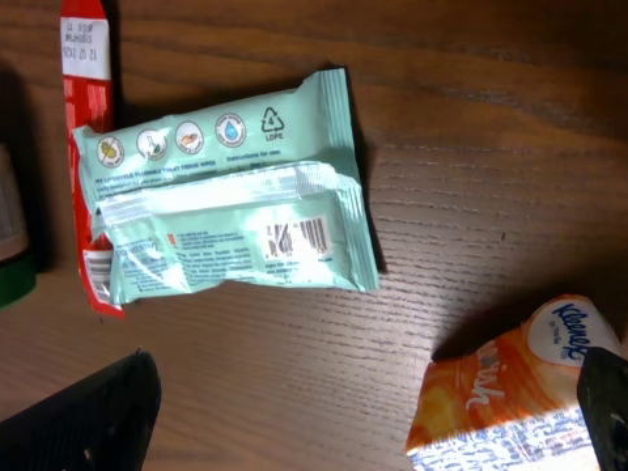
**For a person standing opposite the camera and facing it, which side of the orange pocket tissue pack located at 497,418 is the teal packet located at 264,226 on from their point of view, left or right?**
Right.

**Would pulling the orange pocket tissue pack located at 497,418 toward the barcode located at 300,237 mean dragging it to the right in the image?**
No.

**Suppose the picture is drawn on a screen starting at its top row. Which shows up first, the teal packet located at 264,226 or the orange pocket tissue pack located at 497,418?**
The teal packet.

